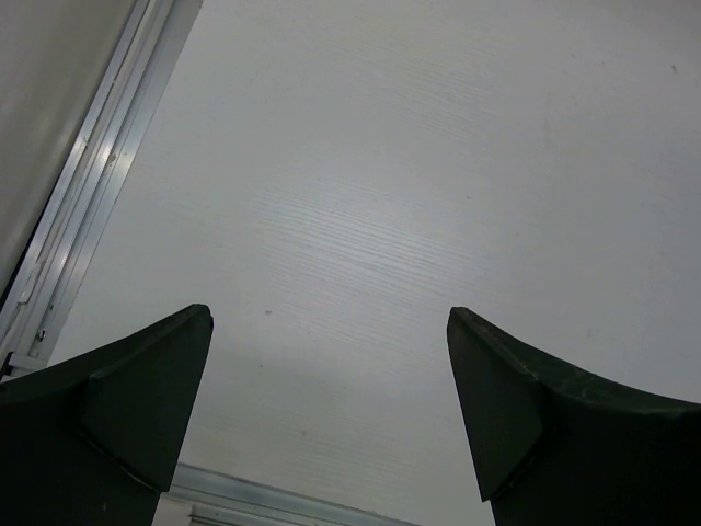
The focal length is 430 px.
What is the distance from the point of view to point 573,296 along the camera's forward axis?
411mm

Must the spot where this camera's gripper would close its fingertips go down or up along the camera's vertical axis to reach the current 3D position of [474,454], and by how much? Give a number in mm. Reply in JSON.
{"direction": "down", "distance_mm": 35}

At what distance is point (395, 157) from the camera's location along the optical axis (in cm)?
41.0

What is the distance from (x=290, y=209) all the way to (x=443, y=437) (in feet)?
0.79

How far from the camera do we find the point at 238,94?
399 mm

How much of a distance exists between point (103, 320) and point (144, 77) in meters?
0.22

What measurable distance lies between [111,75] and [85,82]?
2.3cm

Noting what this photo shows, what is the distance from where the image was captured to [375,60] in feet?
1.40

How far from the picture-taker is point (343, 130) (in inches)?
16.03

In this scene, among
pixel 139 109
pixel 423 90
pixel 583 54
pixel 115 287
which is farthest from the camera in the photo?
pixel 583 54

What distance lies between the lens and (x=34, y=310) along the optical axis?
1.152 ft

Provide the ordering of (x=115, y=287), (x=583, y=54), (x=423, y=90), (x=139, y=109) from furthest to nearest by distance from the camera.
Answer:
(x=583, y=54)
(x=423, y=90)
(x=139, y=109)
(x=115, y=287)

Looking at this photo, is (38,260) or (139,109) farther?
(139,109)

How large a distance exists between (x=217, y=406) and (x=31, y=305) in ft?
0.58

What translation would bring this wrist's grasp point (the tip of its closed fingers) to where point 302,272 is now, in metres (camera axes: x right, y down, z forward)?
(-0.029, -0.012, 0.229)

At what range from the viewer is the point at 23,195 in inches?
14.39

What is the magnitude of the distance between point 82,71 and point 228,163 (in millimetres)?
158

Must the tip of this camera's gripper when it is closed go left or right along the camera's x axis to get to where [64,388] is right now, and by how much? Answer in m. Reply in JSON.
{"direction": "left", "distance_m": 0.045}

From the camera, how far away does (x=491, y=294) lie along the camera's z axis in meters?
0.40

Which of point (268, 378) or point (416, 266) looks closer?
point (268, 378)

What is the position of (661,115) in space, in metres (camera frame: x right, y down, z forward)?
(0.349, -0.166, 0.466)

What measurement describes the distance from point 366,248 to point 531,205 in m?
0.17

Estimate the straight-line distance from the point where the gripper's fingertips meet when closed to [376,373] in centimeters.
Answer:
23.7

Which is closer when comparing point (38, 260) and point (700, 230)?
point (38, 260)

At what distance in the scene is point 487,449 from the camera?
0.11 meters

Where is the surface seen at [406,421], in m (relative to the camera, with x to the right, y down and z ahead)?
(0.055, 0.132, 0.368)

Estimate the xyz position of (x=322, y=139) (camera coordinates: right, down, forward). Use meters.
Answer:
(-0.018, -0.119, 0.403)
